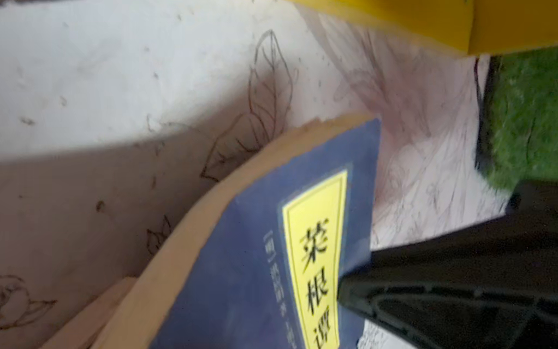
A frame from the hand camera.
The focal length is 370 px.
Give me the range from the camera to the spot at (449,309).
17.6 centimeters
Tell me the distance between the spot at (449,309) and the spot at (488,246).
3.0 centimeters
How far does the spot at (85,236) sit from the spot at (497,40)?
34.5 centimeters
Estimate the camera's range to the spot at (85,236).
9.3 centimeters
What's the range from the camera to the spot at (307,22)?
17.8 centimeters
